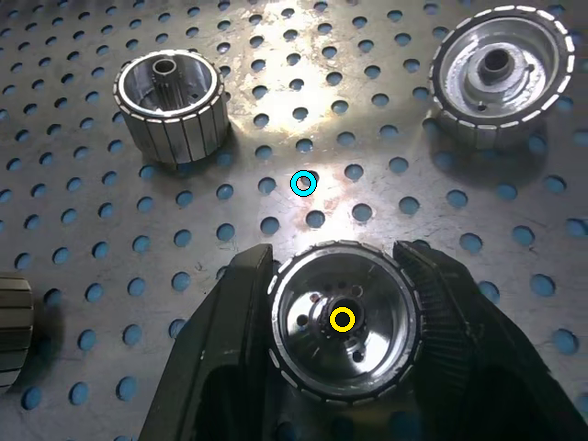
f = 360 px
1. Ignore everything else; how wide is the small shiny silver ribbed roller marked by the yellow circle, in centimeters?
3.7 cm.
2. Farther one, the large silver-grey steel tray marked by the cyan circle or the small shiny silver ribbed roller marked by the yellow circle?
The large silver-grey steel tray.
